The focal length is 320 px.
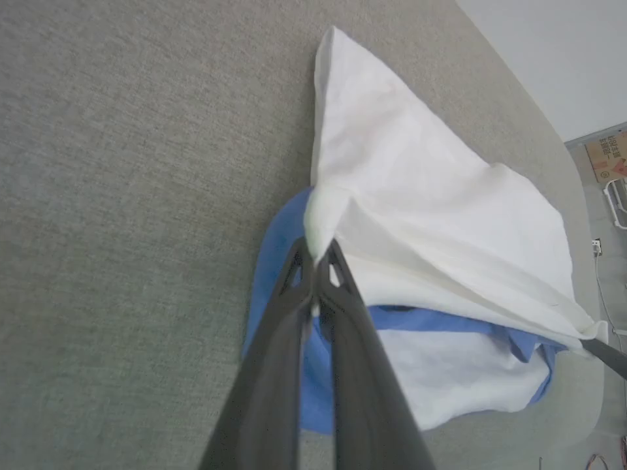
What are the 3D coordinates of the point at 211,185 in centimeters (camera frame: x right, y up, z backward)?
(-4.6, 2.2, -14.1)

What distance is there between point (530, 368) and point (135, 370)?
1.002ft

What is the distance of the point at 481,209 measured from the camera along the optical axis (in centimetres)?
24.2

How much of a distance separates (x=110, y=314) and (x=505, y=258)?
25.5 centimetres

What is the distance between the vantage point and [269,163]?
0.160 m

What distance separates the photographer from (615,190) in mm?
2340

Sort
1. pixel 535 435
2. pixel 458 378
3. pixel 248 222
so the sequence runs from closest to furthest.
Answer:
pixel 248 222, pixel 458 378, pixel 535 435

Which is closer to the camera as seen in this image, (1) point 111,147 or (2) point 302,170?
(1) point 111,147

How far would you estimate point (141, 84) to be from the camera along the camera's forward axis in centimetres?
12.6

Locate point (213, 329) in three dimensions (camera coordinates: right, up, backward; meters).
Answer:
(-0.044, -0.041, -0.140)

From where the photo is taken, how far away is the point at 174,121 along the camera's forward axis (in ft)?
0.437

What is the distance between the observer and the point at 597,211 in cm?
207.8

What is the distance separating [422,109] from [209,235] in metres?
0.170

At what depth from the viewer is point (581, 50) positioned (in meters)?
1.087

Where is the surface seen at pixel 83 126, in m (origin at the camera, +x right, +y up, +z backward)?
(-0.086, 0.041, -0.113)

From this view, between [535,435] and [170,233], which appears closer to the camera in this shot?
[170,233]

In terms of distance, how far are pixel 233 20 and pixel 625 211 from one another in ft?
10.978

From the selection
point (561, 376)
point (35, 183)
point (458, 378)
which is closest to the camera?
point (35, 183)

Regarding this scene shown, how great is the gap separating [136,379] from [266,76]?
0.497ft

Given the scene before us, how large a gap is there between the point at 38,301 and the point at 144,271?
0.113 ft

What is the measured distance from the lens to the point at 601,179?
2.229 meters

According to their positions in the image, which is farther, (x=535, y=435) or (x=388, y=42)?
(x=535, y=435)

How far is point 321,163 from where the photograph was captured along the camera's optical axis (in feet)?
0.530
